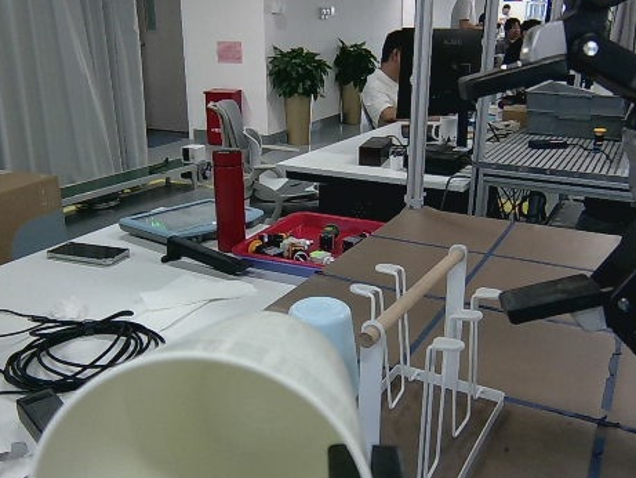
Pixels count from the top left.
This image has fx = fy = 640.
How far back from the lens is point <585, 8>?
23.0 cm
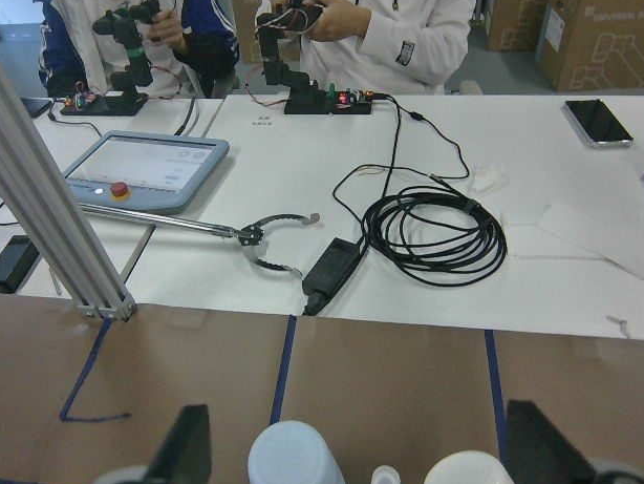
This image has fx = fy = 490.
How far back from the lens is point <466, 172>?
90.5 cm
